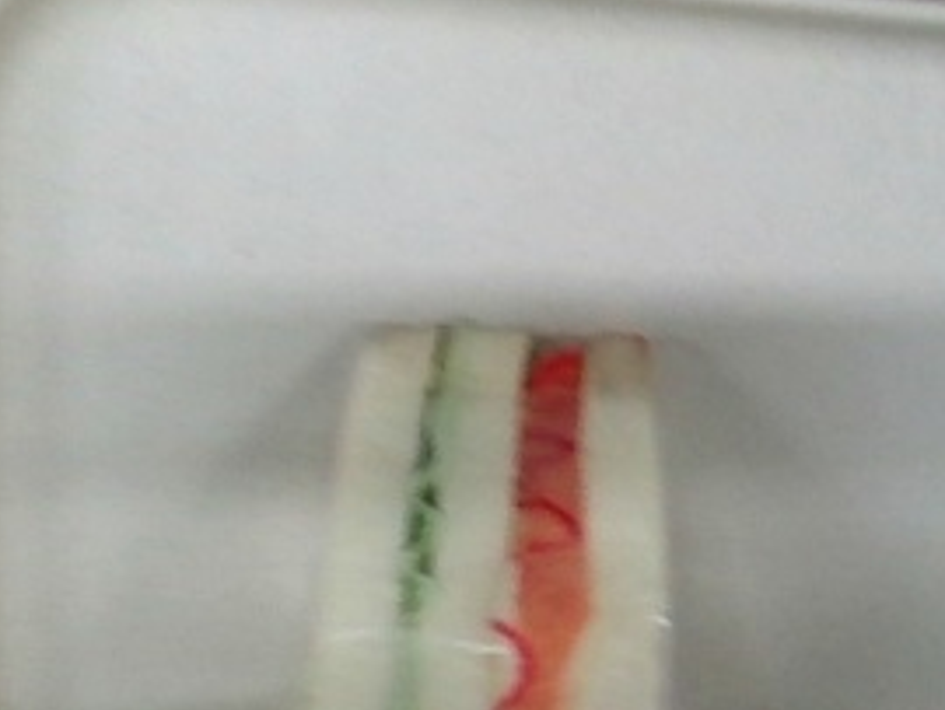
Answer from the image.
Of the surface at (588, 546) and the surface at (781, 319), the surface at (781, 319) is lower.
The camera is 23 centimetres above the table.
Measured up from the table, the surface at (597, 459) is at 4 centimetres.
